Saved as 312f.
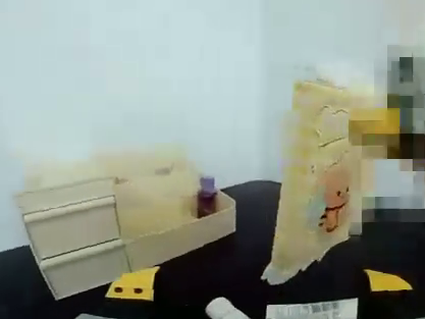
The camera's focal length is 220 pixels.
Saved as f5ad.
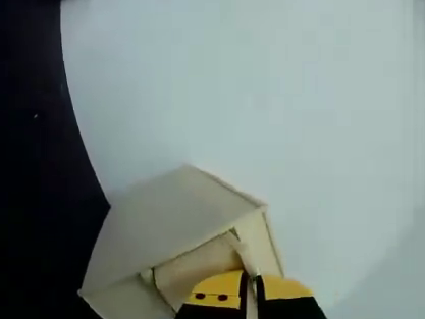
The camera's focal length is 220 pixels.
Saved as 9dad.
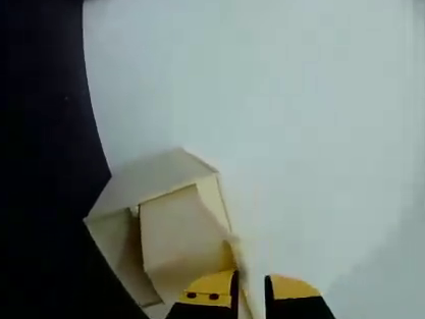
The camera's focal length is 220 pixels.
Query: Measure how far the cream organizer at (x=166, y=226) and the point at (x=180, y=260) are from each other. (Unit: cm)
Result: 4.2
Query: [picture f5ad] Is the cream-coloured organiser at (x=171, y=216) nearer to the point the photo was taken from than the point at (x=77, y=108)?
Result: Yes
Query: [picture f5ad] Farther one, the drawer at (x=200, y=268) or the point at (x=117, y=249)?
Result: point at (x=117, y=249)
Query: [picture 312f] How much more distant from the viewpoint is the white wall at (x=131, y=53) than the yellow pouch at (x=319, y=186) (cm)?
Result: 30.6
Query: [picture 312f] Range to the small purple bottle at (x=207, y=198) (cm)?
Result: 37.8
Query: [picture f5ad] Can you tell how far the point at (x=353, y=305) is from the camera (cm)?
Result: 53.1
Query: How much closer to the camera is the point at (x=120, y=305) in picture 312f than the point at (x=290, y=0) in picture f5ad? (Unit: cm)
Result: 27.7
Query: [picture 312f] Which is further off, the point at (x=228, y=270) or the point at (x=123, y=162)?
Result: point at (x=123, y=162)
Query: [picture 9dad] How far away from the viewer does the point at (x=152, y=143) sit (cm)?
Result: 38.8
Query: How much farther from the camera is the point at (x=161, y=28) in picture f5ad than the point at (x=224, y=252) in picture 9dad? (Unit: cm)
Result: 17.3
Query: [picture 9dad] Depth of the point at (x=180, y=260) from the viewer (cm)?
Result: 10.7
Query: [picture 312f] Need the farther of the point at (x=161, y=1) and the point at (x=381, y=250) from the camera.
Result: point at (x=161, y=1)
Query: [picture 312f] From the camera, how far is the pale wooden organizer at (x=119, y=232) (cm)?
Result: 25.5
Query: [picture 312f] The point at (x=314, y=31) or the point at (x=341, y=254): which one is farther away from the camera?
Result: point at (x=314, y=31)
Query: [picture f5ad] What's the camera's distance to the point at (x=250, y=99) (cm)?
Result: 35.0
